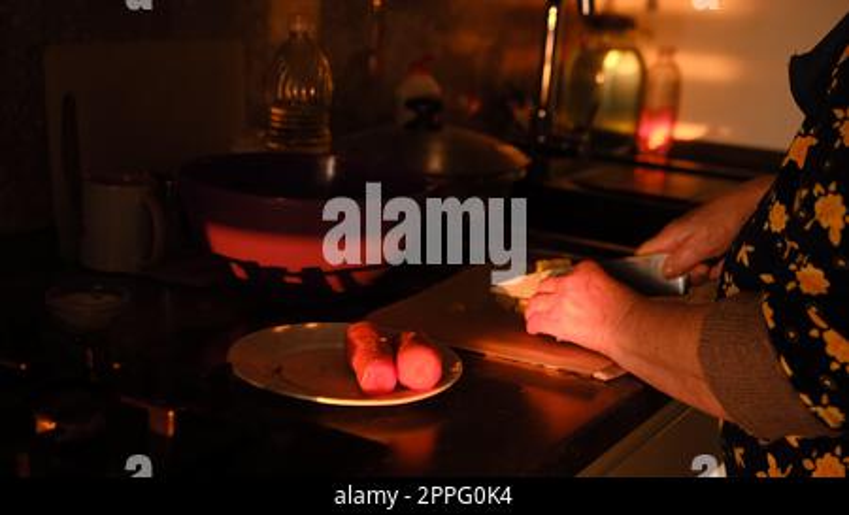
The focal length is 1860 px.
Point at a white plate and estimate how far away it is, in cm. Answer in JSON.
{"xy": [317, 366], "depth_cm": 179.0}
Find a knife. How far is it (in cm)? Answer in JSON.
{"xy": [617, 270], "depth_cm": 200.1}
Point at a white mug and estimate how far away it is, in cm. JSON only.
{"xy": [121, 225], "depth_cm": 199.5}
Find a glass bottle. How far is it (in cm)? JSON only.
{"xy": [300, 95], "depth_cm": 222.7}
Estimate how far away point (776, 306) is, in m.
1.553
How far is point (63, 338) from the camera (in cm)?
179.3
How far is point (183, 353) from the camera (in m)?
1.815
